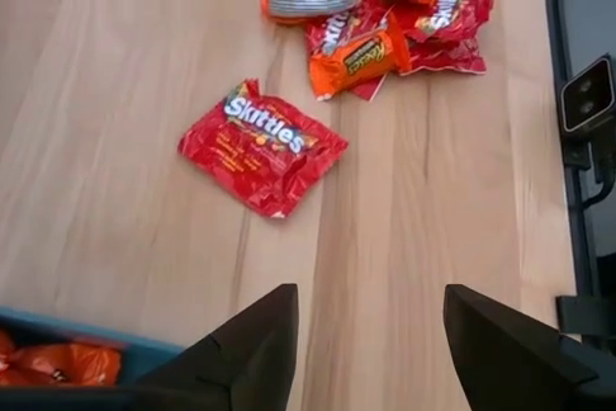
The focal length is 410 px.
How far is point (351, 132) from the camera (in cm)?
28.9
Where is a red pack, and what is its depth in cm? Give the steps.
Position in the image: (265, 150)
Endpoints: (213, 109), (311, 184)
Size in pixels = √((311 - 213)² + (184 - 109)²) = 123 px
True size ≈ 8.1 cm
Depth = focal length × true size / size in pixels = 410 × 8.1 / 123 = 27.0 cm
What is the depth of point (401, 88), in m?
0.31
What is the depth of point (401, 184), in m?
0.28
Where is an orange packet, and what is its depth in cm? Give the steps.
Position in the image: (375, 55)
Endpoints: (309, 74), (405, 42)
Size in pixels = √((405 - 309)² + (74 - 42)²) = 101 px
True size ≈ 7.3 cm
Depth = focal length × true size / size in pixels = 410 × 7.3 / 101 = 29.6 cm
